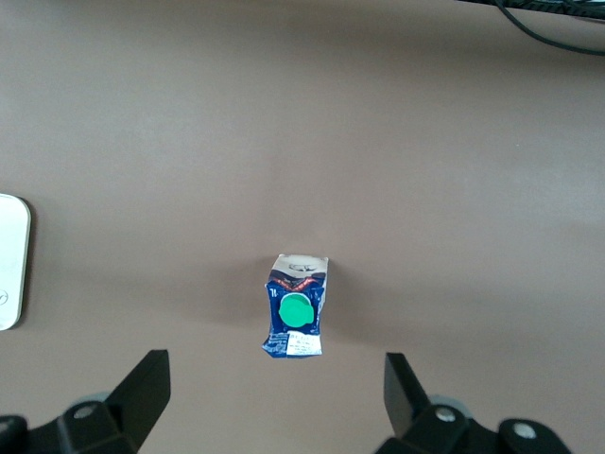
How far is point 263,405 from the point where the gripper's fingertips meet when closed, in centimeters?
47.9

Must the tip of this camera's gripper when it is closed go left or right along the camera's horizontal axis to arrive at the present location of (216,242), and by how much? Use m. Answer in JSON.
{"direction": "left", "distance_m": 0.126}

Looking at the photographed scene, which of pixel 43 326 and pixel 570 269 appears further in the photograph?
pixel 43 326

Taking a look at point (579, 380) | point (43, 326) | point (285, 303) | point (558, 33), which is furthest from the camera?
point (43, 326)

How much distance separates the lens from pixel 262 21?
527mm

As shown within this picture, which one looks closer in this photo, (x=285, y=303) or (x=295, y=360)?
(x=285, y=303)

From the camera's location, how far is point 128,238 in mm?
570

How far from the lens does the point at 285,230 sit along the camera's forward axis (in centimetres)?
55.4

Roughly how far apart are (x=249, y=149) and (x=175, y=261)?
8.17 inches

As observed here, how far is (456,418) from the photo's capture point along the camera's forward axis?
0.10m

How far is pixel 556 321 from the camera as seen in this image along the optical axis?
0.54 meters

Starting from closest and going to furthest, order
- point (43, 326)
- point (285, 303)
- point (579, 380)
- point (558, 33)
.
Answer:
point (285, 303)
point (558, 33)
point (579, 380)
point (43, 326)

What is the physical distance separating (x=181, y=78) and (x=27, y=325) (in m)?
0.47

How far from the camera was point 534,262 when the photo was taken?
1.762ft

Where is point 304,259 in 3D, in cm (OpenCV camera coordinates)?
(0.0, 4.5, 52.9)

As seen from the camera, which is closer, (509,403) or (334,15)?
(334,15)

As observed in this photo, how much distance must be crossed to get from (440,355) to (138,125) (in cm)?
58.0

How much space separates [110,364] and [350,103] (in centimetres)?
56.1

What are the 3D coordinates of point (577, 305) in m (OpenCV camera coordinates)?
(0.405, 0.115, 0.539)

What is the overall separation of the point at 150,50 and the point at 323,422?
24.86 inches

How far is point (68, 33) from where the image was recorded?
546mm

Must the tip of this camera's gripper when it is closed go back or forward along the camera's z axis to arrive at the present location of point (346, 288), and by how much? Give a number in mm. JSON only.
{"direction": "forward", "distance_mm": 393}

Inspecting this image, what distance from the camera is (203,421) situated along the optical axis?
59.2cm

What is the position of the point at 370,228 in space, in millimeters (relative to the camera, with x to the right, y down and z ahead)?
(97, 0, 547)

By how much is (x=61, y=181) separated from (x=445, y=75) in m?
0.60

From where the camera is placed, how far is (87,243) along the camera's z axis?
0.57 meters

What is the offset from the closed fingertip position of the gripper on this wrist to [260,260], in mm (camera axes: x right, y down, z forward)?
(-57, -11, 397)
